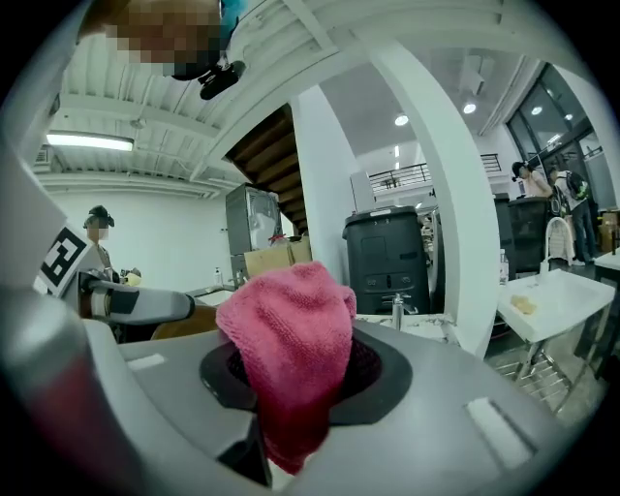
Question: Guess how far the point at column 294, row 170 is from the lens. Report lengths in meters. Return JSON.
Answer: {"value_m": 2.215}

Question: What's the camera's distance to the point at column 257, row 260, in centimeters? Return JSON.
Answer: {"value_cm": 112.0}

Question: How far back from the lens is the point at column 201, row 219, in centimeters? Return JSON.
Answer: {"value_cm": 274.9}

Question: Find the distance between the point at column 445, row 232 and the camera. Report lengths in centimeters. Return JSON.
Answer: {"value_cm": 60.4}

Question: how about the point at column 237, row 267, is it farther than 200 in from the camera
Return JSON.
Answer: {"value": false}

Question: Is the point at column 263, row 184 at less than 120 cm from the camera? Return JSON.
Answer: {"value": false}

